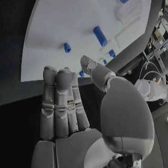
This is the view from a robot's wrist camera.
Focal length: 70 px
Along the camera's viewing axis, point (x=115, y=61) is 45.8 centimetres out.
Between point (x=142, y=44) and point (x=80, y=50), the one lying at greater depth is point (x=142, y=44).
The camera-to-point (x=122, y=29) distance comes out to 18.6 centimetres.
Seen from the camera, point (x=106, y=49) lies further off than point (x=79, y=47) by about 7.0 centimetres.
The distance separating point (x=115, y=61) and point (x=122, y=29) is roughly 29.2 centimetres.
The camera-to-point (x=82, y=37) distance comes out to 16.0 centimetres.
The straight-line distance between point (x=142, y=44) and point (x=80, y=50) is 51.7 centimetres.
